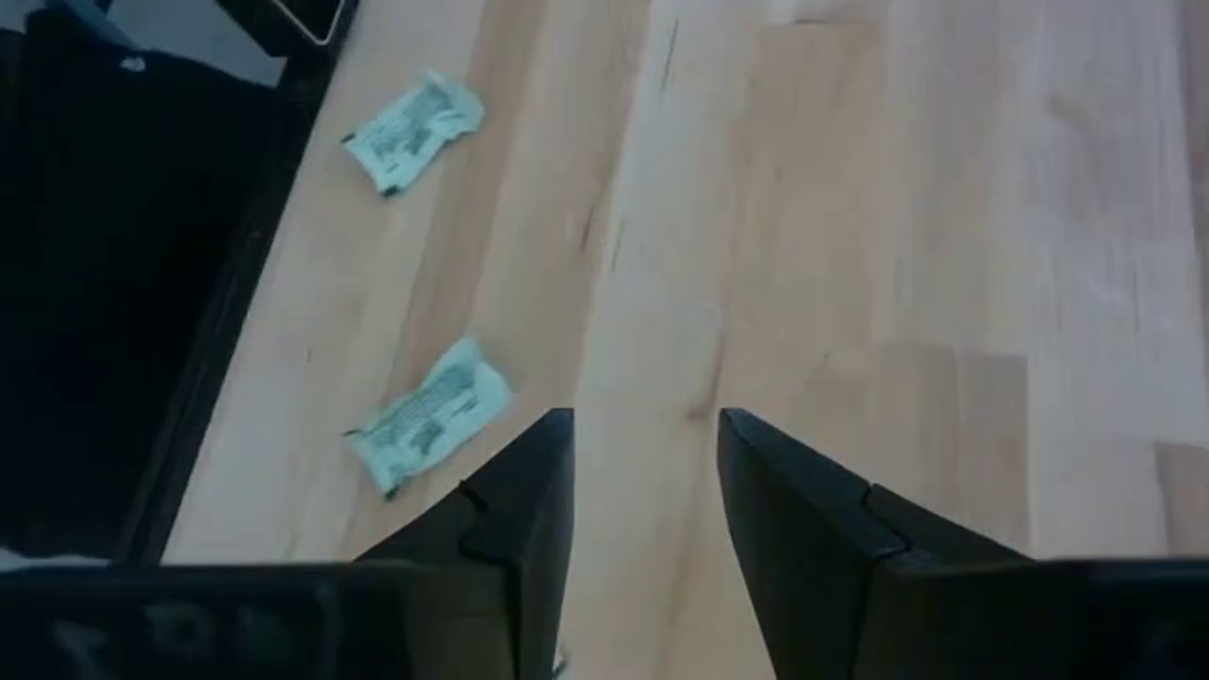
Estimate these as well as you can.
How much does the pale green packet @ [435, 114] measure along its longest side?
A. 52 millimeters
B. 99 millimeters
A
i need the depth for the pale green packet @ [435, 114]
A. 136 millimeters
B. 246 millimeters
B
